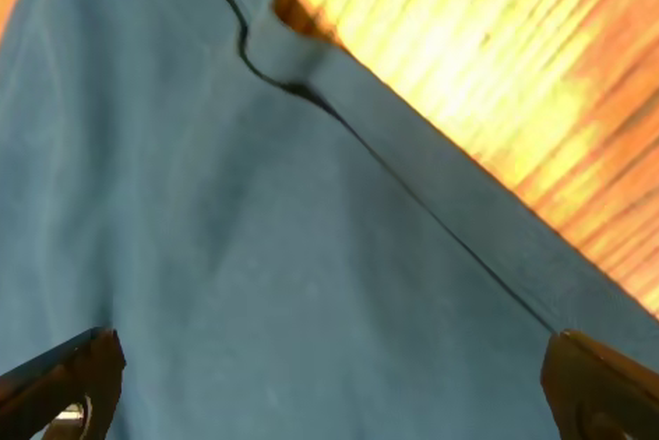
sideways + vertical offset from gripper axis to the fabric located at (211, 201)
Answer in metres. left 0.057 m, down 0.023 m
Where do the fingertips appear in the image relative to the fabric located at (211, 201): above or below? below
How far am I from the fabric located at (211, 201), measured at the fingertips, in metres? 0.132 m
